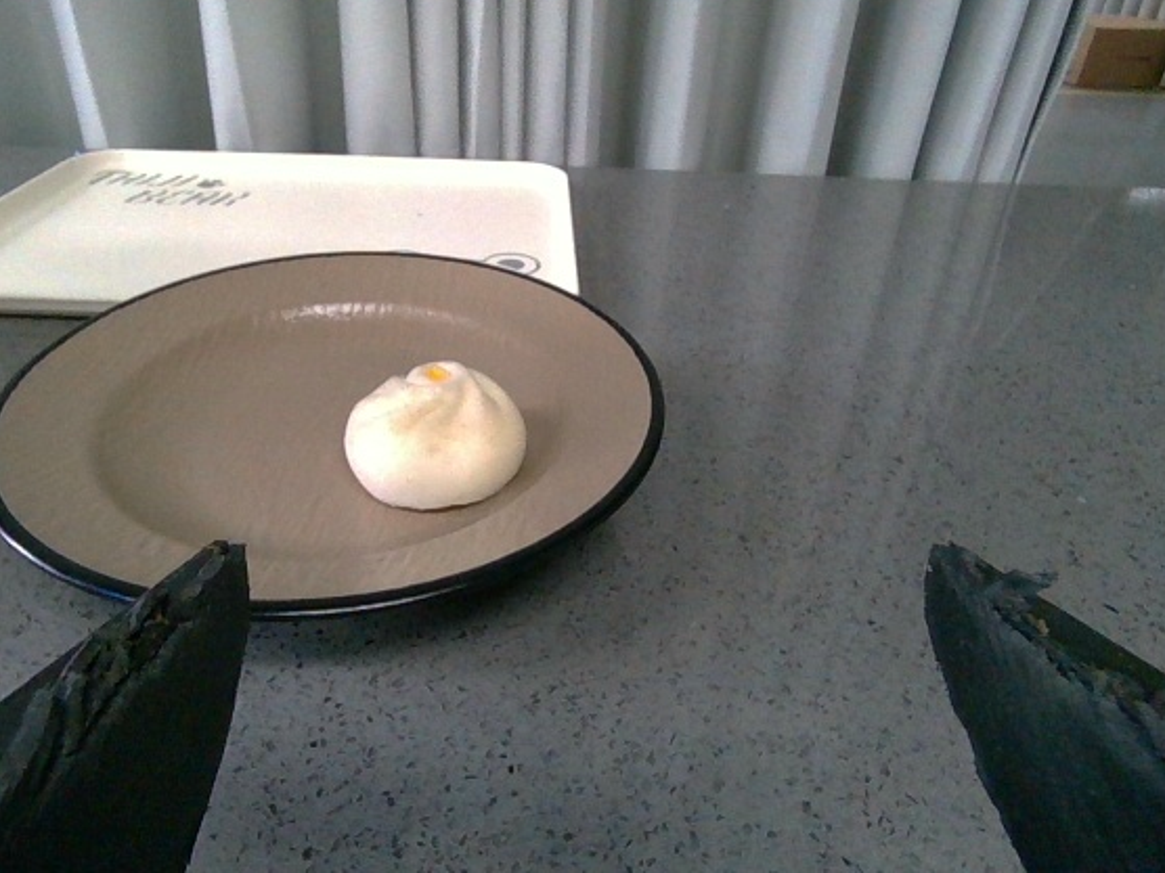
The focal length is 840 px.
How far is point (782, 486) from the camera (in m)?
0.323
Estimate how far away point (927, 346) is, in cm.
43.1
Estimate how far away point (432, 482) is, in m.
0.256
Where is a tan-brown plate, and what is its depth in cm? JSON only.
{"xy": [177, 428], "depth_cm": 30.3}
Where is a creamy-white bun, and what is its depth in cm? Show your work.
Location: (438, 438)
Opposite edges: (356, 479), (512, 401)
Size in pixels = sqrt((512 - 356)^2 + (479 - 401)^2) = 174 px
Physical size: about 5.6 cm
Distance from the camera = focal length * physical size / size in pixels = 840 * 5.6 / 174 = 27.0 cm
